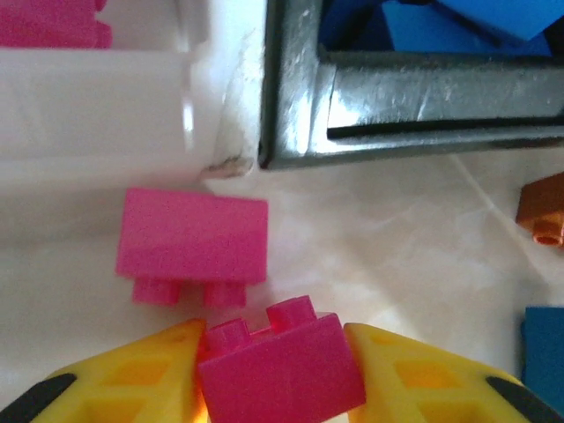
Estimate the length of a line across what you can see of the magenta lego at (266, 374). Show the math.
Physical size: about 3.1 cm
Endpoints: (205, 397), (348, 345)
Size in pixels = sqrt((348 - 205)^2 + (397 - 345)^2) = 152 px
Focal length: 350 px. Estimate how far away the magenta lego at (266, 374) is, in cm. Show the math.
Distance from the camera = focal length * physical size / size in pixels = 350 * 3.1 / 152 = 7.1 cm
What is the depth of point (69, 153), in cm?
7.0
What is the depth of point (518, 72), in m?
0.097
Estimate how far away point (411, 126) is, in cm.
9.4
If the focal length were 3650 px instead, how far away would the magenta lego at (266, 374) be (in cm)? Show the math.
Distance from the camera = focal length * physical size / size in pixels = 3650 * 3.1 / 152 = 74.4 cm
